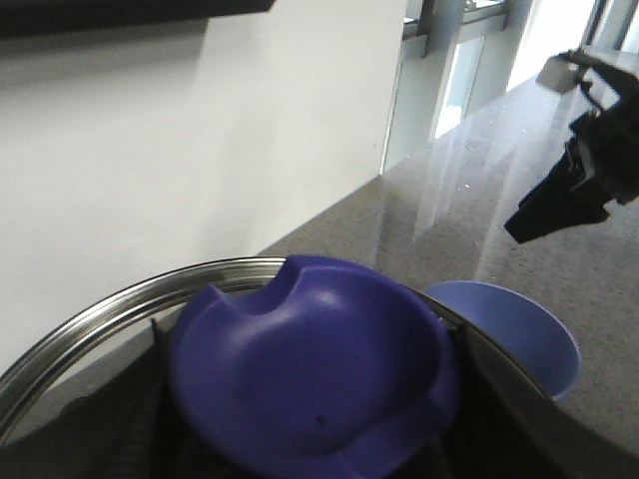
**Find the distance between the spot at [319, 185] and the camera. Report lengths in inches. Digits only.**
26.8

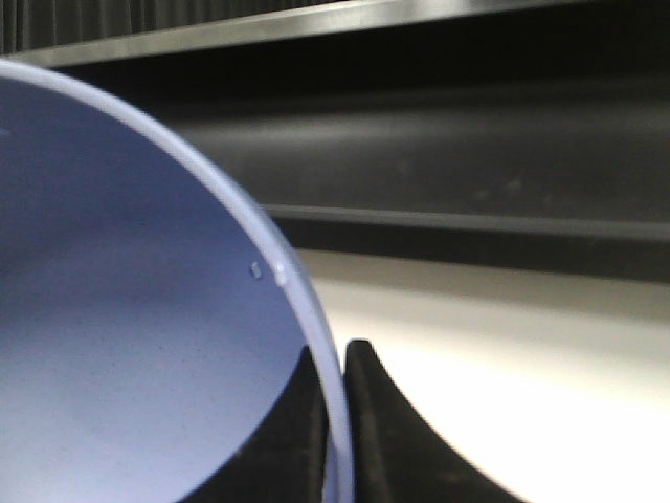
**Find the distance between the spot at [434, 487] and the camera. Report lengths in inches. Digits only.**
2.5

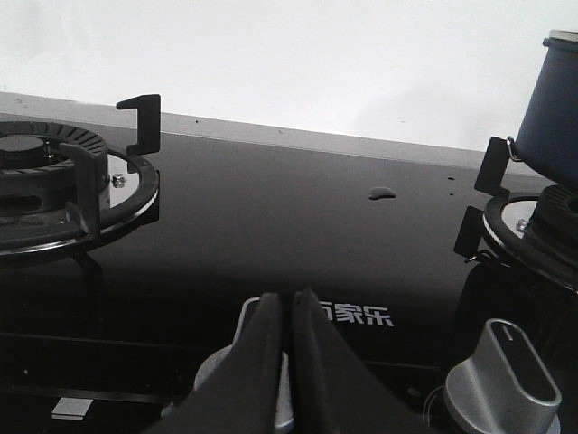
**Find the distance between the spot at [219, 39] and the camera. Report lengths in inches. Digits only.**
20.2

